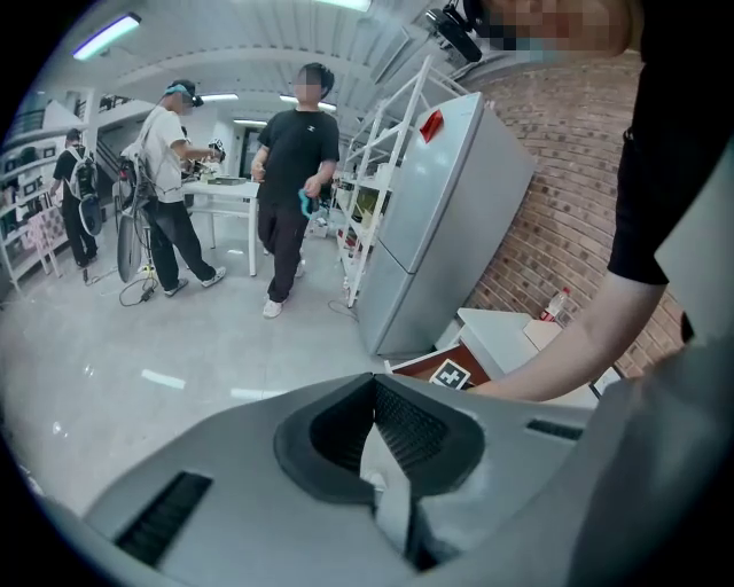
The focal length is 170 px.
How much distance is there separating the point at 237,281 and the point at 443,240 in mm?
1624

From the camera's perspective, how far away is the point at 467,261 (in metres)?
0.862

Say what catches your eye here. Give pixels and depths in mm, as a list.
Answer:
- fridge (442, 218): 675 mm

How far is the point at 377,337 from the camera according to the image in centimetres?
105.1

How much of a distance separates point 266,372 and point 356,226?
1.422 metres

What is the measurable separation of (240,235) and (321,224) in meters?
1.266

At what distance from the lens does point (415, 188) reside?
0.780m

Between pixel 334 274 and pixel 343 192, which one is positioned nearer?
pixel 334 274

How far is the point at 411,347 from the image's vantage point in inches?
47.74

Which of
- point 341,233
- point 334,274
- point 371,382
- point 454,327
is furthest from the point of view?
point 341,233

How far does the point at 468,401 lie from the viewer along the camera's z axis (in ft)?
0.214

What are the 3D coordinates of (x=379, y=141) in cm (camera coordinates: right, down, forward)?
(9.4, -130.0, 124.9)

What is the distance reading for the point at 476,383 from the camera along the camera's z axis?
0.505m

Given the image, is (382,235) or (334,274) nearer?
(382,235)

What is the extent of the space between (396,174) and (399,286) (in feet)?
2.558

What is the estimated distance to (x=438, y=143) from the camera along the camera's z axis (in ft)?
2.013

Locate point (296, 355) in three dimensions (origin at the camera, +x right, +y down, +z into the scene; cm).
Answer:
(-44.1, 41.4, 97.6)

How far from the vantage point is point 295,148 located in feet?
2.362
